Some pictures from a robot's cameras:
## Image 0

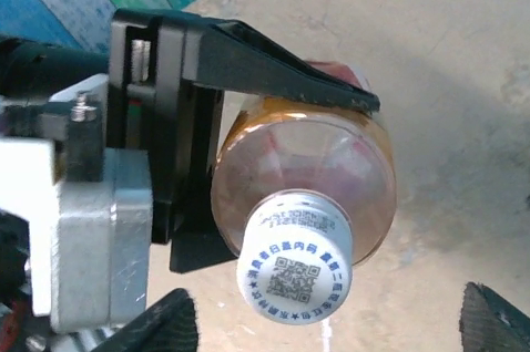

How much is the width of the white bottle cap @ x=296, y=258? 1.1 inches
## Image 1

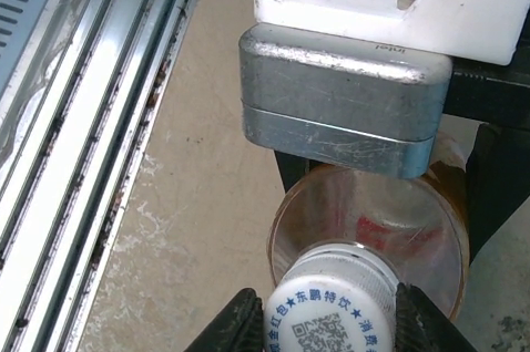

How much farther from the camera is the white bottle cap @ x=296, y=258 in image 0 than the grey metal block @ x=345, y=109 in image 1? 1.0 inches
